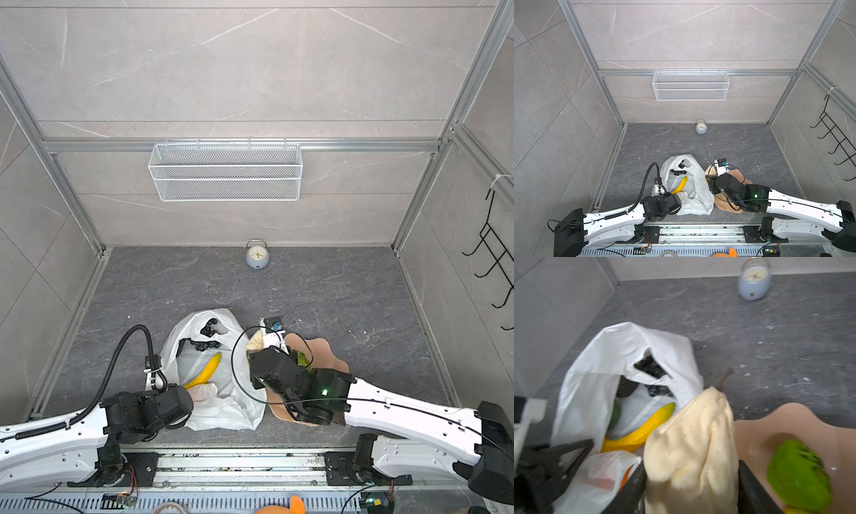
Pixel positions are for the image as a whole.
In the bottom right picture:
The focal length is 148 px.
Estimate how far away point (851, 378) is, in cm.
28.1
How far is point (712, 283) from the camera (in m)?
0.513
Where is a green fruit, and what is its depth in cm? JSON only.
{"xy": [798, 474], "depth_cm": 17.1}
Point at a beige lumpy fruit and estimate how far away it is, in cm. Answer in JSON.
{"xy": [691, 433], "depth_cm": 8.1}
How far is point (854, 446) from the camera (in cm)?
19.2
